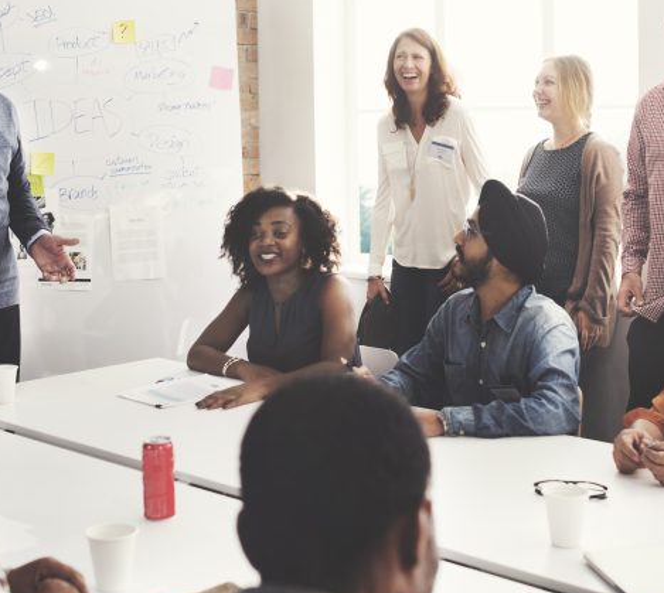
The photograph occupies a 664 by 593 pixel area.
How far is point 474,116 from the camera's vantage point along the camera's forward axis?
539 cm

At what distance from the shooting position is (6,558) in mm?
2032

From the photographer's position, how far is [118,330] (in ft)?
17.6

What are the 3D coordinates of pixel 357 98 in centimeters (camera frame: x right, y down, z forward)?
(13, -103, 609)

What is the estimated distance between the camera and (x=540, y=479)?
8.07 ft

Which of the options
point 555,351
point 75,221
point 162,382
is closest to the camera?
point 555,351

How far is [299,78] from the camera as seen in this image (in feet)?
19.7

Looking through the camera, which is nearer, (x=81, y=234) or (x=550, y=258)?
(x=550, y=258)

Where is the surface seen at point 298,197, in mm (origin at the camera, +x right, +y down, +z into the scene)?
(-109, -315, 3705)

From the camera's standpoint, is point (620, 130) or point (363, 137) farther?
point (363, 137)

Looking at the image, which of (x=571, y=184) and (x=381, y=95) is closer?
(x=571, y=184)

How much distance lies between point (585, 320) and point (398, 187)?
1.09 metres

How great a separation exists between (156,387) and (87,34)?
231cm

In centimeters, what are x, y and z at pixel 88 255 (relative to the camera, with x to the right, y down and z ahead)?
(-111, -19, 527)

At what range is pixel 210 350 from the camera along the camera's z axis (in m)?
3.73

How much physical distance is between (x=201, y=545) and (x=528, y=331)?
129 centimetres

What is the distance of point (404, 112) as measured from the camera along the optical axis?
488 cm

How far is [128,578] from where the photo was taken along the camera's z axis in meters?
1.86

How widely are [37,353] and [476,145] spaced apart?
217 cm

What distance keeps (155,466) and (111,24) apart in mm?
3439

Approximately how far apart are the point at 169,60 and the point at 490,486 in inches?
136

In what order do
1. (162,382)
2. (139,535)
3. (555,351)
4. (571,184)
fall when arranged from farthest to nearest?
(571,184) → (162,382) → (555,351) → (139,535)

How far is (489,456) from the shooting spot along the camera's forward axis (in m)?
2.65
